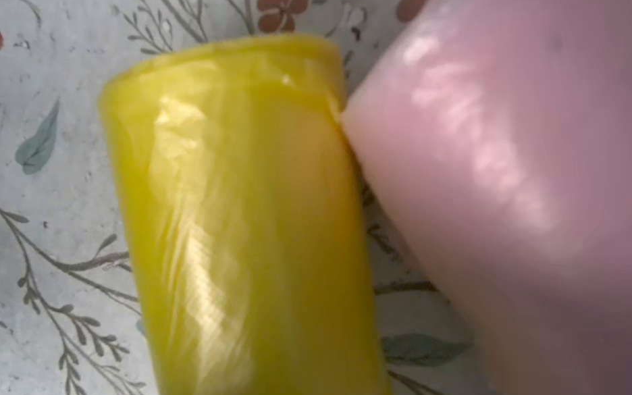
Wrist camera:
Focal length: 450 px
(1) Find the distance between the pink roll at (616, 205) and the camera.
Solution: Somewhere near 62 millimeters.
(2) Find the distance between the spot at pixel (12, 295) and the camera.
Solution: Somewhere near 145 millimeters.
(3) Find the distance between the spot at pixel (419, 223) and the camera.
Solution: Somewhere near 74 millimeters.
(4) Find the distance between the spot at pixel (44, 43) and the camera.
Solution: Somewhere near 131 millimeters.
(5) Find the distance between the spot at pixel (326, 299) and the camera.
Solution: Somewhere near 73 millimeters.
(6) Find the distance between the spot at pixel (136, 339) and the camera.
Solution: Somewhere near 134 millimeters.
